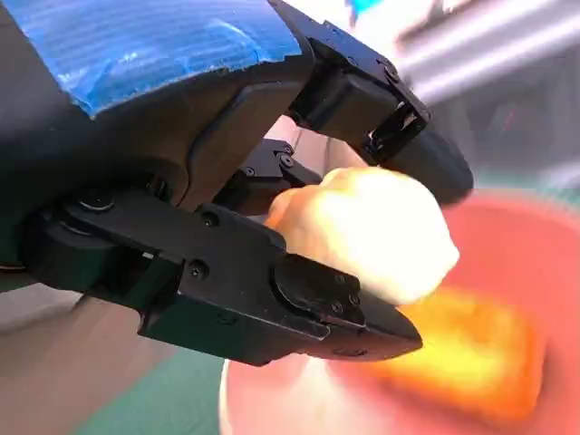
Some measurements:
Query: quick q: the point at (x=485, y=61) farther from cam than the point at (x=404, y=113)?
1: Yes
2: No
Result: 1
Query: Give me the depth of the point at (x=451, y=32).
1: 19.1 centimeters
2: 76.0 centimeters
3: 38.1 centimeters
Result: 2
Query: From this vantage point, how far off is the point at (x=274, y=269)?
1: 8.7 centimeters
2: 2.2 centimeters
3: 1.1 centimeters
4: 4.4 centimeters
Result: 1
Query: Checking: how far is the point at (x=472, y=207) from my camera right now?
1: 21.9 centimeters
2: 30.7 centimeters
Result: 1
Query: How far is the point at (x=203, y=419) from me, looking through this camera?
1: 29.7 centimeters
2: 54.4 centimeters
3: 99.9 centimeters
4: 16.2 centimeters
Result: 1
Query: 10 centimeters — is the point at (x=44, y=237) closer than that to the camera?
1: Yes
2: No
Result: 1
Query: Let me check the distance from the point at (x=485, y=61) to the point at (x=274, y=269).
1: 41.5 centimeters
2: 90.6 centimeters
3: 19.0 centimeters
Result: 2
